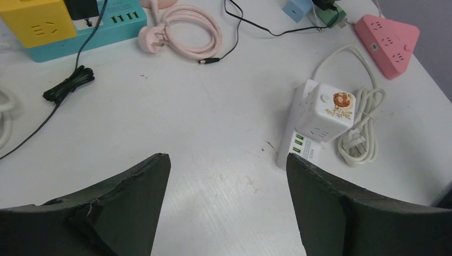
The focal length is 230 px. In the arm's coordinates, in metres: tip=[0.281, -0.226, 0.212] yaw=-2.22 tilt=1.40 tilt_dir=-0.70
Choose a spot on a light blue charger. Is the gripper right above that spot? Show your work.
Light blue charger: at (124, 15)
Where the gripper would land: (192, 209)
Gap right in the image ≈ -0.123 m
Gap up in the image ≈ 0.235 m
Image right, in the arm's axes = (cos(yaw), sin(yaw)) = (cos(-2.22), sin(-2.22)) = (-0.605, -0.797)
Image up, in the arm's axes = (-sin(yaw), cos(yaw)) = (0.797, -0.605)
Move = gap right × image right + gap up × image up = -0.123 × (-0.605, -0.797) + 0.235 × (0.797, -0.605) = (0.262, -0.044) m
Goal = tip + move = (0.281, -0.226) + (0.262, -0.044) = (0.543, -0.270) m
Length of the move = √(0.262² + (-0.044)²) = 0.266 m
Lined up (within 0.02 m)? 0.266 ≥ 0.02, so no
